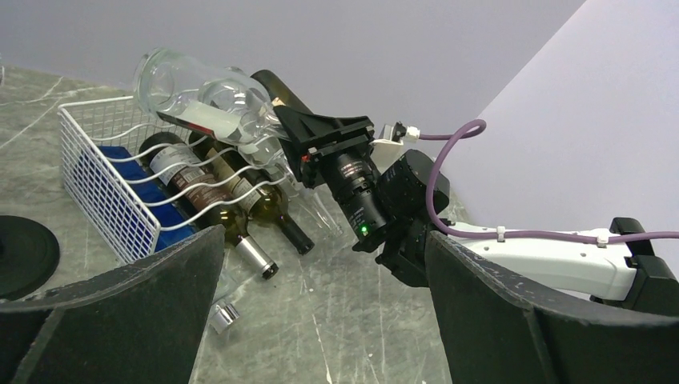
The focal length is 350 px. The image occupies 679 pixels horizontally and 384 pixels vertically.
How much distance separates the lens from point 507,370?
81 millimetres

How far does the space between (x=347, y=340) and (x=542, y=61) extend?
880 millimetres

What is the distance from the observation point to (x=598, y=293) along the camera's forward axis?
0.338 meters

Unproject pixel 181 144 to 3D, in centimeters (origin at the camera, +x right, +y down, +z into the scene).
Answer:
(-25.3, -8.0, 55.5)

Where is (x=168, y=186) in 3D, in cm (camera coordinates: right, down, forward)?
(-25.9, -1.1, 52.5)

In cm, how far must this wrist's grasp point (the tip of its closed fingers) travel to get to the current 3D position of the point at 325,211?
58.6

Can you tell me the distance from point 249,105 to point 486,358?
1.407 feet

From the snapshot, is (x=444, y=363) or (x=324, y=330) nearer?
(x=324, y=330)

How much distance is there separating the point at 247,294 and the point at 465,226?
0.336 meters

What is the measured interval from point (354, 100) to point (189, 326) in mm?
826

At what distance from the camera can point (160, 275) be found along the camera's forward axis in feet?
0.306

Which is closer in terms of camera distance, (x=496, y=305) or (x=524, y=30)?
(x=496, y=305)

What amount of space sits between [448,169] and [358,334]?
0.739m

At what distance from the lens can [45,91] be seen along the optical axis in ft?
1.936

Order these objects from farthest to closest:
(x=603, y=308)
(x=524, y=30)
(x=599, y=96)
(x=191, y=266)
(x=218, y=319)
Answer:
(x=524, y=30)
(x=599, y=96)
(x=218, y=319)
(x=191, y=266)
(x=603, y=308)

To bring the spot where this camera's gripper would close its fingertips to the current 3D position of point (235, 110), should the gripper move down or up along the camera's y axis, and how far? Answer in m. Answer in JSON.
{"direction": "up", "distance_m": 0.129}

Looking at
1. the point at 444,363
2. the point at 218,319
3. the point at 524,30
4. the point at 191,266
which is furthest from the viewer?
the point at 524,30

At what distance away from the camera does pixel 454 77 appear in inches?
36.28

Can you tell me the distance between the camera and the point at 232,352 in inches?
18.32

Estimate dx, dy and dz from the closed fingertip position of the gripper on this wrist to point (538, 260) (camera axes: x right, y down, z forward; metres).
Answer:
(0.211, 0.050, 0.202)

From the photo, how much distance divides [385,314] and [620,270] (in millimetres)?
388

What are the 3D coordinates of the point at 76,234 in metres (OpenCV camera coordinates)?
(-0.357, 0.054, 0.466)

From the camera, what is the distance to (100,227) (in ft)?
1.544

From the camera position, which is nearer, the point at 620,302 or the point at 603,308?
the point at 603,308

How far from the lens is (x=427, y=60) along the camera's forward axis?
85.3cm

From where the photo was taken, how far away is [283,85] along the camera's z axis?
0.631 metres

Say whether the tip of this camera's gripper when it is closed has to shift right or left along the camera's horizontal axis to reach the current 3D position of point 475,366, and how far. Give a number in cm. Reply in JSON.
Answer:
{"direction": "right", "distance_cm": 4.5}
